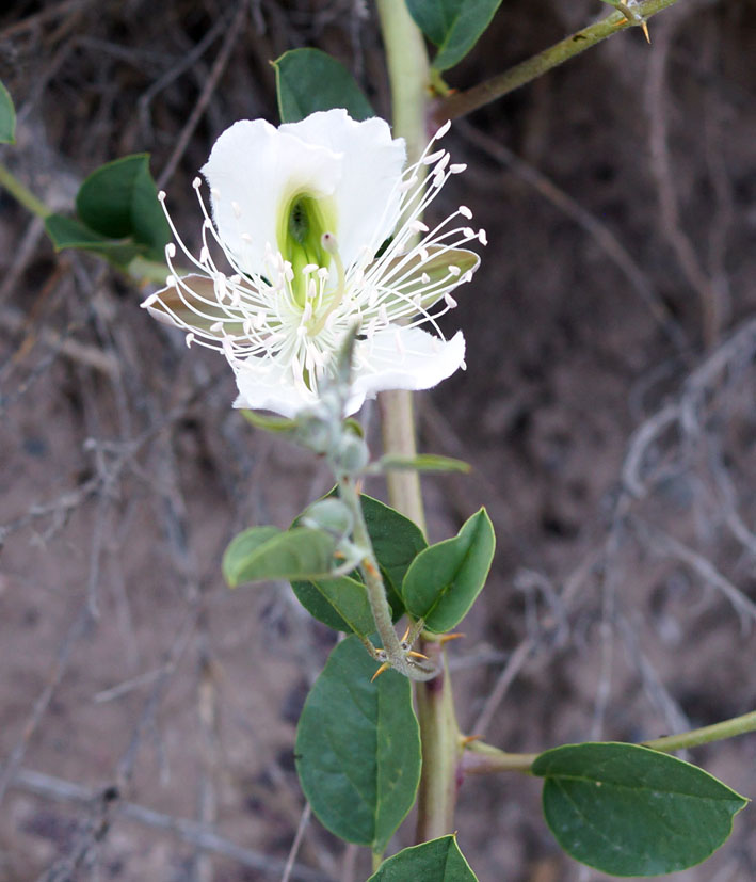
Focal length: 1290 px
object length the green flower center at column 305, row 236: 1.8 cm
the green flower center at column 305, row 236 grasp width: 0.9 cm
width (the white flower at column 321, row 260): 5.5 cm
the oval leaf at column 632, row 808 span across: 1.9 cm
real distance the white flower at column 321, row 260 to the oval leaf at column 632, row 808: 10.2 cm
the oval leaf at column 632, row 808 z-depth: 19.3 cm
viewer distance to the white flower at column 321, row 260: 22.0 cm
